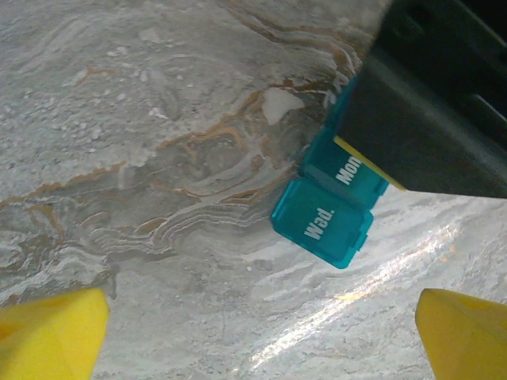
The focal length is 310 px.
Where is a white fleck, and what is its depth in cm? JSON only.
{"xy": [279, 100], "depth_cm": 16.6}
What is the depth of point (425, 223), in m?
0.174
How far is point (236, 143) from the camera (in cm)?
16.5
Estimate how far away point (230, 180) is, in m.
0.166
